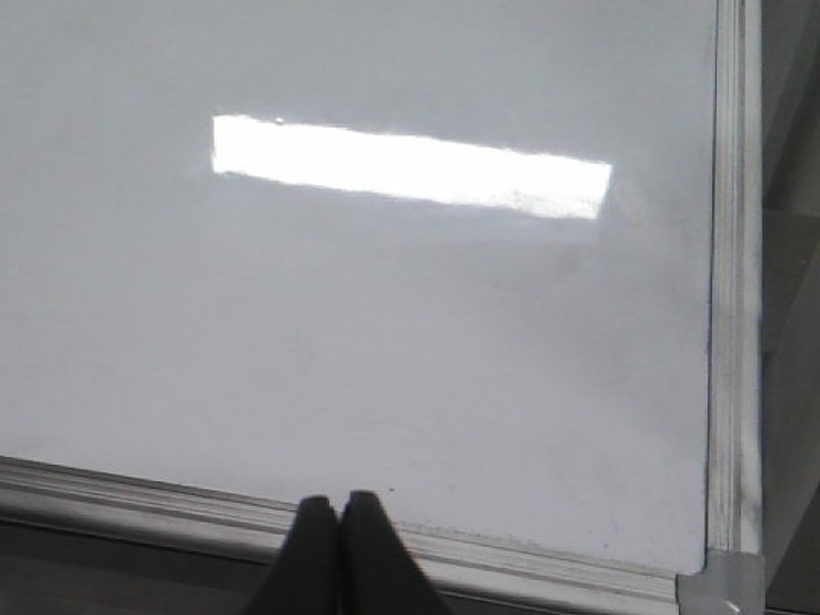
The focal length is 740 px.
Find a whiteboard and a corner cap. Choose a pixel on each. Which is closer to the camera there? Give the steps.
Whiteboard: pixel (284, 251), depth ~ 30.0 cm
Corner cap: pixel (720, 599), depth ~ 26.5 cm
Compare the depths: 26.5 < 30.0
Answer: corner cap
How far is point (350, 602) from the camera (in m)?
0.086
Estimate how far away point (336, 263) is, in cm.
30.0
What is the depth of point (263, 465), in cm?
27.9
